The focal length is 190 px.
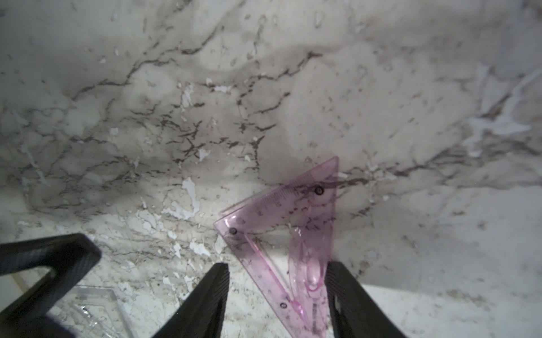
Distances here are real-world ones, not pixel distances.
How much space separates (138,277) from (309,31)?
0.547 ft

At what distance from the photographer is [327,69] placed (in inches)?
2.79

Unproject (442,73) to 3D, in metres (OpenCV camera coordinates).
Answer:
(0.058, -0.030, 0.065)

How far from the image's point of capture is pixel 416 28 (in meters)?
0.062

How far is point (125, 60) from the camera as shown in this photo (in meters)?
0.085

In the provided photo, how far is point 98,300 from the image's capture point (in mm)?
144

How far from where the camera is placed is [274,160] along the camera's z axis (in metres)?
0.085

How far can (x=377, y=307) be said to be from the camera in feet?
0.214

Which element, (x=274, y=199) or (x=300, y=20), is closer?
(x=300, y=20)

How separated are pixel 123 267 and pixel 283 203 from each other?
122 mm

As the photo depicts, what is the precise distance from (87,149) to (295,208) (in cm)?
11.8

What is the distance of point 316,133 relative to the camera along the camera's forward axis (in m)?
0.078

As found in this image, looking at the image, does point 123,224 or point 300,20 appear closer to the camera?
point 300,20

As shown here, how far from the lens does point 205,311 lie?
6.8 centimetres

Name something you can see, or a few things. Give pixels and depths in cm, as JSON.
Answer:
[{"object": "tabletop", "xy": [264, 87], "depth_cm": 7.7}]

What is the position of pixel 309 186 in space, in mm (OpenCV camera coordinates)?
(17, 8, 86)

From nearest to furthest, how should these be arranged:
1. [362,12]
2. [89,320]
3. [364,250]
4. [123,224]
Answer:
[362,12]
[364,250]
[123,224]
[89,320]

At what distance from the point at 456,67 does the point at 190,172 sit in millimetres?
113
